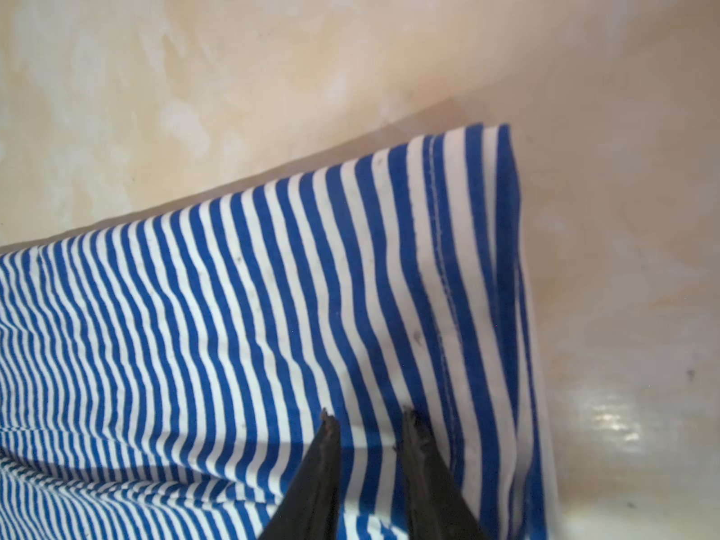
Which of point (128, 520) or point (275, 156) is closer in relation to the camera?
point (275, 156)

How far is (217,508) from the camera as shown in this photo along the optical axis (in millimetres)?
134

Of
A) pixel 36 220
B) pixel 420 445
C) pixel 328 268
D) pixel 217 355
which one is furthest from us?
pixel 36 220

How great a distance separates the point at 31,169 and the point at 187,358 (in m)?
0.123

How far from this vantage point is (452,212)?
8.0 centimetres

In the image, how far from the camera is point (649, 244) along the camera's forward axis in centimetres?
7.2

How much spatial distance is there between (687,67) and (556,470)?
0.102 m

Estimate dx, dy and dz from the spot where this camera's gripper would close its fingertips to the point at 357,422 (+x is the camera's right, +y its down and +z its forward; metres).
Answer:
(-0.003, 0.002, 0.009)

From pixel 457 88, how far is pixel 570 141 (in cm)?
3.2

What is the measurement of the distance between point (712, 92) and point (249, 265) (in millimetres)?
133

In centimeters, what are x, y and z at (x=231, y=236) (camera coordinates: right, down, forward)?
(-4.6, -1.2, 11.1)

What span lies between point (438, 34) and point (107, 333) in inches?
7.04

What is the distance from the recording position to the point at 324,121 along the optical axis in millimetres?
96

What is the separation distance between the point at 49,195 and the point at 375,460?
0.188 metres

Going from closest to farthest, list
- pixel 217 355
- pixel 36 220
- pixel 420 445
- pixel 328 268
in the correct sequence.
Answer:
1. pixel 420 445
2. pixel 328 268
3. pixel 217 355
4. pixel 36 220

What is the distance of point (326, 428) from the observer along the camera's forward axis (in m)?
0.087

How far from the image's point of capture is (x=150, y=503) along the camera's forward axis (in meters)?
0.148

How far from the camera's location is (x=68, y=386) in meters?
0.167

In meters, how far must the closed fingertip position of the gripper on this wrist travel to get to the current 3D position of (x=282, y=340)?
0.041

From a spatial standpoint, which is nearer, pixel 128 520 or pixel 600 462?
pixel 600 462

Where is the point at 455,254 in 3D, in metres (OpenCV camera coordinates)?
(0.026, -0.004, 0.082)

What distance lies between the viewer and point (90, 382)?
0.512ft

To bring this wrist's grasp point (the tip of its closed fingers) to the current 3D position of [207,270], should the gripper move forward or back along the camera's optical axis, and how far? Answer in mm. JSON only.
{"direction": "forward", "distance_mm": 22}

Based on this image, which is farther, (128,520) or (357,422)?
(128,520)

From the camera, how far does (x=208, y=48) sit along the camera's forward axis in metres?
0.107

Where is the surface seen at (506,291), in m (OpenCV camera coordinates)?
(0.040, 0.005, 0.081)

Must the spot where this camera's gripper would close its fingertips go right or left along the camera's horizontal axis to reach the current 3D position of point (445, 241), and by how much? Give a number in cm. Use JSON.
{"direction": "right", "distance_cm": 2.1}
